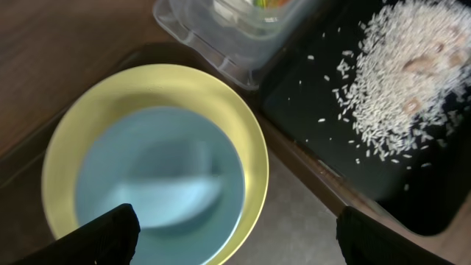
Quick one: depth of the light blue bowl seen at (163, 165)? (in millimetres)

Looks like 217 mm.

Give me the side offset to the light blue bowl, measured from the fingertips. (in millimetres)

Estimate: 67 mm to the left.

So how far away from us is the yellow plate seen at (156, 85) in this picture? (in millimetres)

About 221 mm.

gripper cam: up or down to line up with the yellow plate?

Up, as the camera sees it.

